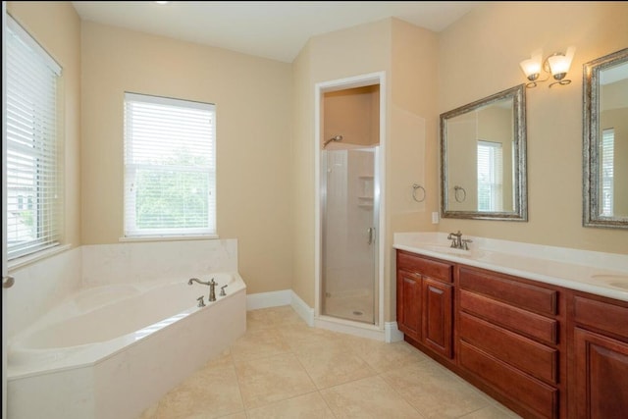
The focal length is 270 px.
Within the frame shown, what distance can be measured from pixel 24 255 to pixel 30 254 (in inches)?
1.7

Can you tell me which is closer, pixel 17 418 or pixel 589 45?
pixel 17 418

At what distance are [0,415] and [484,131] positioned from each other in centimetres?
302

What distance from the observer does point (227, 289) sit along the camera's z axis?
92.7 inches

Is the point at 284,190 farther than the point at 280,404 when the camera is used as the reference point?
Yes

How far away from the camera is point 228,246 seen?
111 inches

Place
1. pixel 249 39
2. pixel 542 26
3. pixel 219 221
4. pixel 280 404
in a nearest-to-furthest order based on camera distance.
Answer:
pixel 249 39, pixel 542 26, pixel 280 404, pixel 219 221

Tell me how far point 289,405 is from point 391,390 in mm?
624

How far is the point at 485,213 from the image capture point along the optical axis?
2.04 meters

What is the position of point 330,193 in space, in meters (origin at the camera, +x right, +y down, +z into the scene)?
(0.15, -0.15, 2.59)

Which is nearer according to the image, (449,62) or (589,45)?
(589,45)

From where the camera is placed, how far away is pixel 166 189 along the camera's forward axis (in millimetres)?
2564

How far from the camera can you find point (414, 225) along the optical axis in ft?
7.70

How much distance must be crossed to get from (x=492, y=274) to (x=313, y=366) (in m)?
1.31

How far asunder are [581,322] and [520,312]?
240 mm

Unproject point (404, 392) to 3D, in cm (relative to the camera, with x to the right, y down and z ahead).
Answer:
(55, 111, 167)

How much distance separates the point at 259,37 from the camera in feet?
3.39

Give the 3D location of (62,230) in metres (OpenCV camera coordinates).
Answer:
(-1.74, 0.14, 1.89)

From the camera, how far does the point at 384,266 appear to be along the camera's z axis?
2.29m

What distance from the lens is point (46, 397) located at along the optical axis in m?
1.21

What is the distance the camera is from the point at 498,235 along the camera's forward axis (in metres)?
1.96

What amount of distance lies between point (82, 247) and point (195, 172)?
1.10 m

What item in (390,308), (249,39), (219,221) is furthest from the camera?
(219,221)
